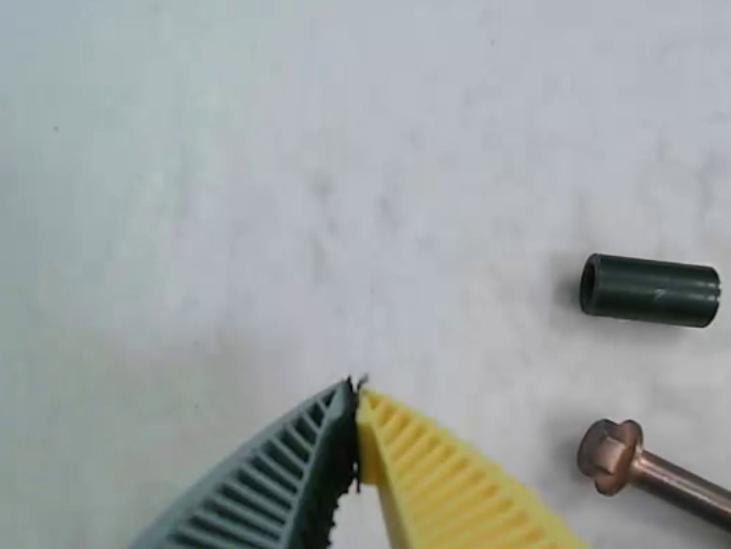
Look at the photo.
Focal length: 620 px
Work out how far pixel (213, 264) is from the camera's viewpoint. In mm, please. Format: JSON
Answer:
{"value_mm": 196}
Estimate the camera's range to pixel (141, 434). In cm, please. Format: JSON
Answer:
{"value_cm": 17.9}
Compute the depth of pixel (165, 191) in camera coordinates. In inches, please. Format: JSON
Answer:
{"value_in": 8.2}
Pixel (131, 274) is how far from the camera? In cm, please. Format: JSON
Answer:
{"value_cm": 19.8}
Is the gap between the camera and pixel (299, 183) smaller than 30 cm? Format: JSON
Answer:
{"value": true}
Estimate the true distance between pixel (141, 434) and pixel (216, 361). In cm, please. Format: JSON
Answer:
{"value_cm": 2.8}
